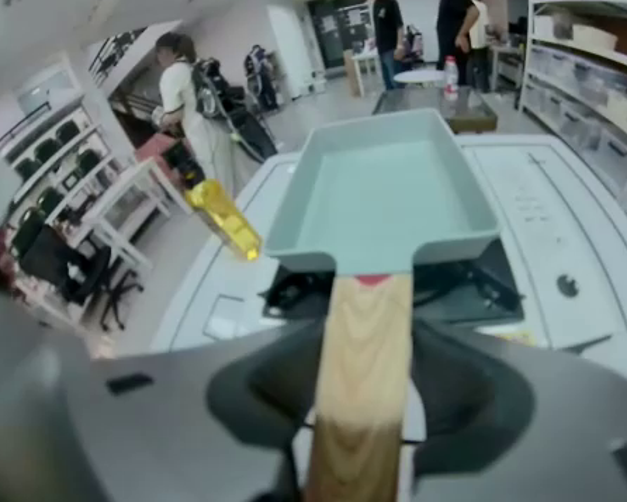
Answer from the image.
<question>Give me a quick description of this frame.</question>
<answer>A wrist-view shot of a gripper holding a pale blue-green pan-like item over a white table, with people, shelves and chairs in the room behind.</answer>
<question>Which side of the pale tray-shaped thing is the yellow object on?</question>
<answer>to its left</answer>
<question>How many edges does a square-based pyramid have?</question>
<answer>A square-based pyramid has 8 edges.</answer>
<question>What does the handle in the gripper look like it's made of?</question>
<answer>It looks like it's made of wood.</answer>
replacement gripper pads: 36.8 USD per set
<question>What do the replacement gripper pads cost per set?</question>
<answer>They cost 36.8 USD per set.</answer>
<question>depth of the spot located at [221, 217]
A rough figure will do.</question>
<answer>29 centimeters</answer>
